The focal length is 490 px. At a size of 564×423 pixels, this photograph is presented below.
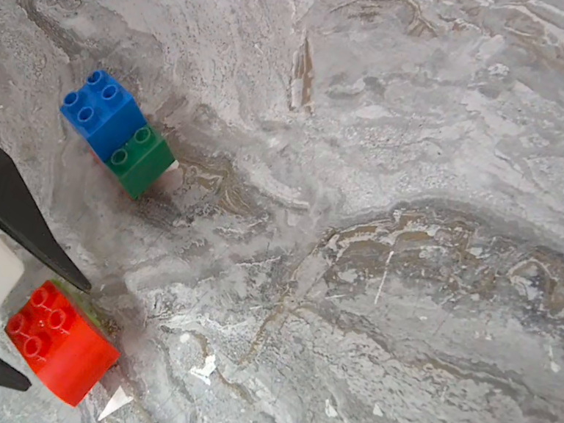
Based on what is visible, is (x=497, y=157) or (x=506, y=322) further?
(x=497, y=157)

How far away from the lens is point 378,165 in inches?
10.89

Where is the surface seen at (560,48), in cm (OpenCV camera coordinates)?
(13.8, -7.6, 29.2)

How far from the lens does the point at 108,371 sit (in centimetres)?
24.3

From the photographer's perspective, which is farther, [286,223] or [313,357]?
[286,223]

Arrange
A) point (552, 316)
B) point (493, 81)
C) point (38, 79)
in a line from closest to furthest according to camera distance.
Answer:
point (552, 316) < point (493, 81) < point (38, 79)

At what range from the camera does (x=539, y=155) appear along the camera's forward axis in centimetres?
26.5

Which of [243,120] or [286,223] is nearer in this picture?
[286,223]

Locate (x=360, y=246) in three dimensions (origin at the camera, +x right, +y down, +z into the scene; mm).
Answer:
(36, 17, 256)

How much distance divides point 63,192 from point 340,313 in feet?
0.627

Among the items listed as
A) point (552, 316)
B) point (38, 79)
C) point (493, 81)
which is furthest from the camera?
point (38, 79)

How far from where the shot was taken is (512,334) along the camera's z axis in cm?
22.7

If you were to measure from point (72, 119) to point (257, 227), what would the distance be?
0.113 metres

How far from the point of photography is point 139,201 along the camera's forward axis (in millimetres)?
292

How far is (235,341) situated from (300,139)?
0.116 m

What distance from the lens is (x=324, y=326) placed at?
0.785 ft

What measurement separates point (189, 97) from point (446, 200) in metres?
0.167

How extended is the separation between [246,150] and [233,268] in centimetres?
7.2

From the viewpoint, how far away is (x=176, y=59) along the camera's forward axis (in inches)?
13.56

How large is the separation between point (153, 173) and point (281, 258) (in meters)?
0.083

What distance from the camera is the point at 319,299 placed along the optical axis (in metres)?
0.246

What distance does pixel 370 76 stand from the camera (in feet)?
1.004

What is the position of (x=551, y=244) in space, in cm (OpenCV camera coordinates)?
(11.6, 1.5, 24.3)
